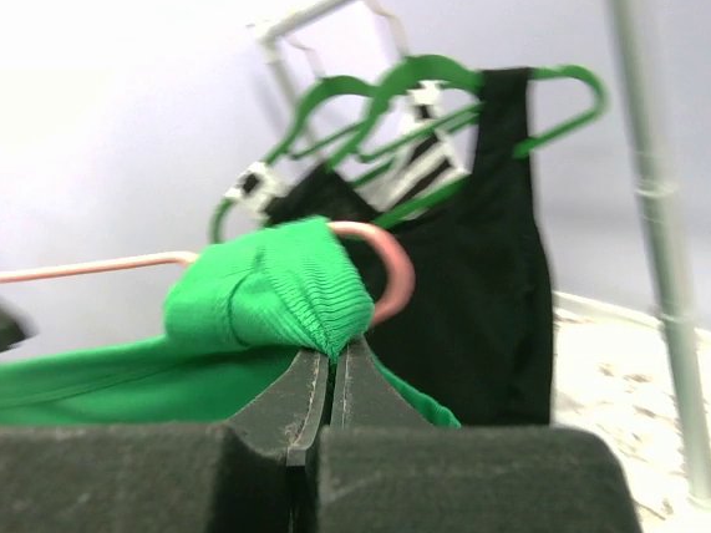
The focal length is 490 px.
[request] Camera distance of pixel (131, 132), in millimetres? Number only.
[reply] 661
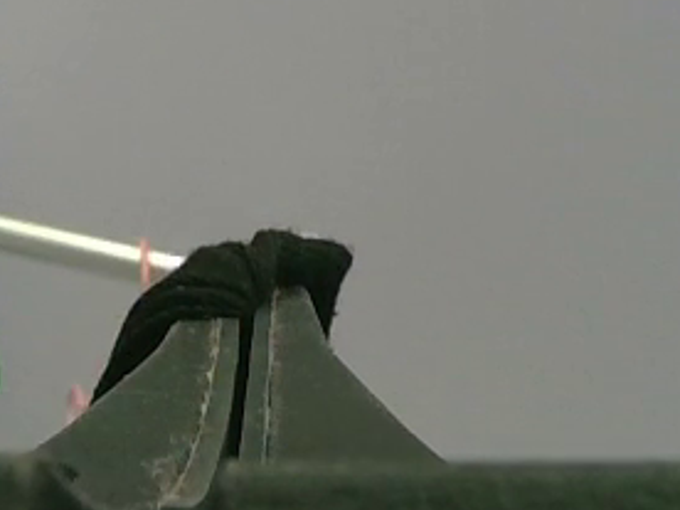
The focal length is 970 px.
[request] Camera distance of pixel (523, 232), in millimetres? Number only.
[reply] 674
